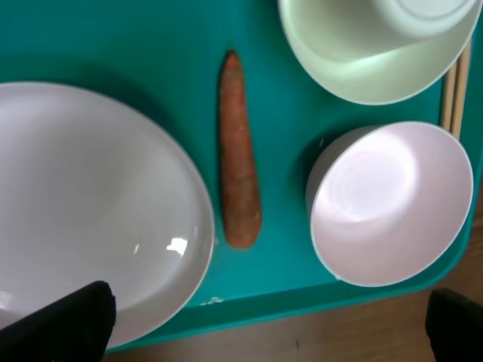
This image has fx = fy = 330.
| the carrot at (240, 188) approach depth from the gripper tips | 4.7 inches |
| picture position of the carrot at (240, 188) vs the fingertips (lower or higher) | higher |
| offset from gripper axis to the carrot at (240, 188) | left by 0.8 inches / down by 1.0 inches |
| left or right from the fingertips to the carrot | left |
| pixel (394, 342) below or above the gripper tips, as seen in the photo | below |
